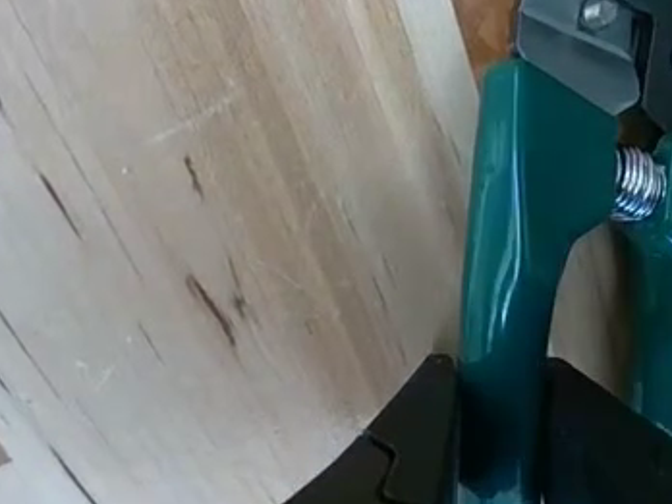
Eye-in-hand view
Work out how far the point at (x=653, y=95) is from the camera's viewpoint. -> 3.5 in
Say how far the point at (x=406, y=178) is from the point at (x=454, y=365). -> 1.3 in
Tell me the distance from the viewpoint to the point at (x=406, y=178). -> 4.0 in
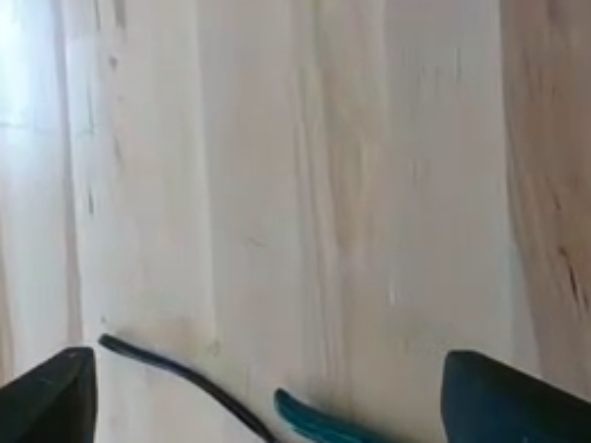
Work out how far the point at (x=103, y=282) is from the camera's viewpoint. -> 15.1 in
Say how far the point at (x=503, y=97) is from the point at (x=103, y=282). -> 8.5 in
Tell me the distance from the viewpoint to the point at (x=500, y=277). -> 11.4 in
